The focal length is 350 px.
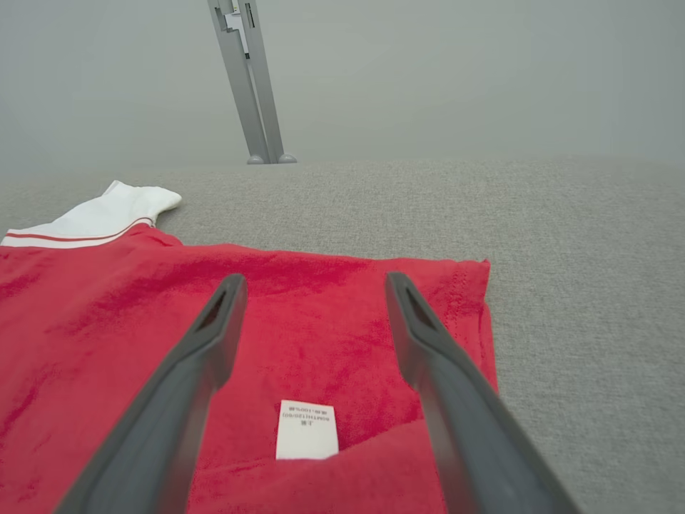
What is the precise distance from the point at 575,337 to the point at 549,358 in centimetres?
2.3

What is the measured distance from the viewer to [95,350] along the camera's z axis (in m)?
0.207

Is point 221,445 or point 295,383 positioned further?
point 295,383

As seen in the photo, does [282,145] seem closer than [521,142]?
No

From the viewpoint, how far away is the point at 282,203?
0.326 metres

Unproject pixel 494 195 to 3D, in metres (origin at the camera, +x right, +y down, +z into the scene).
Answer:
(0.130, -0.052, 0.318)

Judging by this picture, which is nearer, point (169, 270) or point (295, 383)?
point (295, 383)

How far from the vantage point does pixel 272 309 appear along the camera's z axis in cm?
22.3

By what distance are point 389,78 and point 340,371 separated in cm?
56.3

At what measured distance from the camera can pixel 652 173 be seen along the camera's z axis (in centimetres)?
34.6

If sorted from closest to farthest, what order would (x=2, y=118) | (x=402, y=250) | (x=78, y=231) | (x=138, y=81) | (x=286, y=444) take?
1. (x=286, y=444)
2. (x=402, y=250)
3. (x=78, y=231)
4. (x=138, y=81)
5. (x=2, y=118)

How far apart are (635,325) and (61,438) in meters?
0.323

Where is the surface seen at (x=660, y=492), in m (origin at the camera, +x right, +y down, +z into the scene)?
(0.130, 0.096, 0.151)

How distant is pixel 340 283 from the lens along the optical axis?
0.773 ft

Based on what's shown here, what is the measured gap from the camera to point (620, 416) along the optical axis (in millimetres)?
174

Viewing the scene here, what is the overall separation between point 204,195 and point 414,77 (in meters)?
0.434

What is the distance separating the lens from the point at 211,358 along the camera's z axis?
0.078 metres

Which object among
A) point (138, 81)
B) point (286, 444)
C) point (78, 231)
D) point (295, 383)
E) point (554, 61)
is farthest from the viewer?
point (138, 81)

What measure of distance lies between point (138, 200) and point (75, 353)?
0.572 feet

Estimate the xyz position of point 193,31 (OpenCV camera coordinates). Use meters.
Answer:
(-0.262, -0.398, 0.588)

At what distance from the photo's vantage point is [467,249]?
0.861 feet

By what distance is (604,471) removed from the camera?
15.7 cm

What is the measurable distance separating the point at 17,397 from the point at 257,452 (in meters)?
0.161
